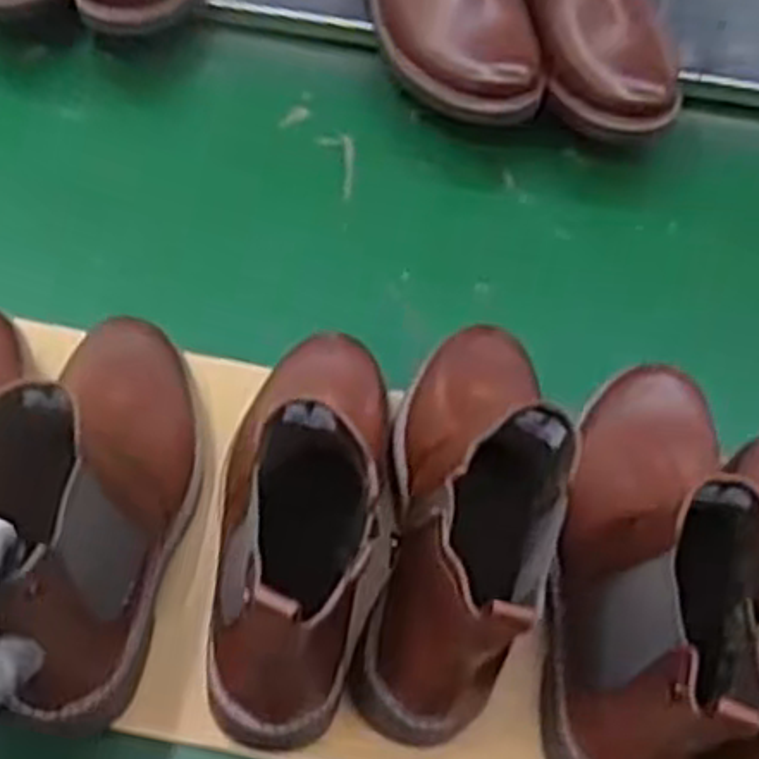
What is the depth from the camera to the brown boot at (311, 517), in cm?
59.7
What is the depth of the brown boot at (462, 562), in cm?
60.0
